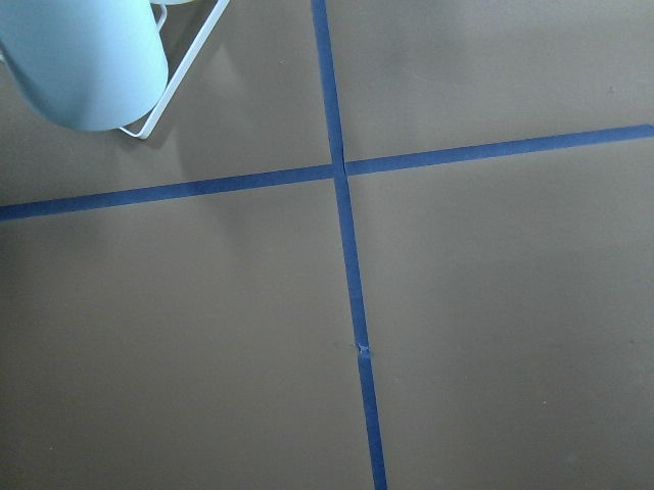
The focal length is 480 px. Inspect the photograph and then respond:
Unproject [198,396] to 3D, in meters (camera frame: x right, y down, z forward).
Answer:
(-0.094, 0.109, 0.349)

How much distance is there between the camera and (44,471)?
347 mm

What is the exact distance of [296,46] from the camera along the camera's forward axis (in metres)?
0.33

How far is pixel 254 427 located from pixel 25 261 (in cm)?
20.2

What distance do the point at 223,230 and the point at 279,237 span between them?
1.58 inches

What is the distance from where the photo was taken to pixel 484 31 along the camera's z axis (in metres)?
0.34

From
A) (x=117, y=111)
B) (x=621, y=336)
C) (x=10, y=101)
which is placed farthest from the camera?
(x=621, y=336)

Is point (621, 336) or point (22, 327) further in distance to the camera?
point (621, 336)

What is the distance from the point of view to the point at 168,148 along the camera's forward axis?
33.2cm

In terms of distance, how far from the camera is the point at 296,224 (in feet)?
1.12

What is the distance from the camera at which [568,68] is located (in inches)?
13.52

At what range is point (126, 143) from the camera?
1.083 feet

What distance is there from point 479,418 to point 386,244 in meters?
0.15

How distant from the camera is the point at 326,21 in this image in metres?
0.33

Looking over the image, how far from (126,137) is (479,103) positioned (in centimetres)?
25.1

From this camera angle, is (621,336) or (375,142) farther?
(621,336)

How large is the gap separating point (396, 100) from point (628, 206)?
19.2 centimetres

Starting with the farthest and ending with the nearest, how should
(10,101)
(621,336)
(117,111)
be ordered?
(621,336) > (10,101) > (117,111)

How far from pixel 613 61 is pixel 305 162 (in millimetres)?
237

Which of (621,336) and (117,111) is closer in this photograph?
(117,111)

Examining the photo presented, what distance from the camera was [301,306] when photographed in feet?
1.14

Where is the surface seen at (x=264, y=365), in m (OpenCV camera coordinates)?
(-0.047, 0.087, 0.349)

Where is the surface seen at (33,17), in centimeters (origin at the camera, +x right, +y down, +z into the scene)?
(-11.5, -9.0, 18.5)
